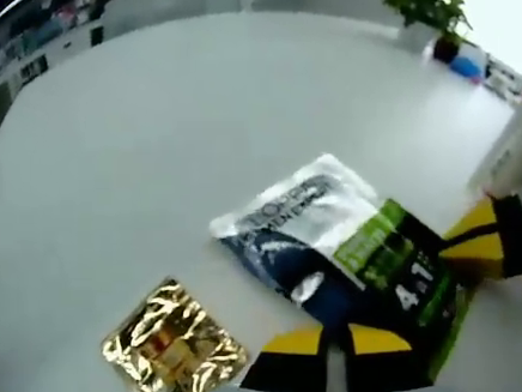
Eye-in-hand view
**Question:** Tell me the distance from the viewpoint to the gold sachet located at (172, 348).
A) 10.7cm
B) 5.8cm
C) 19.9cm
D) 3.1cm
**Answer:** A)

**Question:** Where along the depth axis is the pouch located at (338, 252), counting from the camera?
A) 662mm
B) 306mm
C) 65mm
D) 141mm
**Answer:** D)

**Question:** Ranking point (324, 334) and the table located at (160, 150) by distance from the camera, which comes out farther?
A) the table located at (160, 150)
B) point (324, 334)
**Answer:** A)

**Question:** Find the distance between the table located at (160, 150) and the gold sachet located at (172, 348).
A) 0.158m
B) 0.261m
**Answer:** A)

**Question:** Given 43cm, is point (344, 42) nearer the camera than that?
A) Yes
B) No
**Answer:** B)

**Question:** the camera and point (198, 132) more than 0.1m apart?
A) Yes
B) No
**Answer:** A)

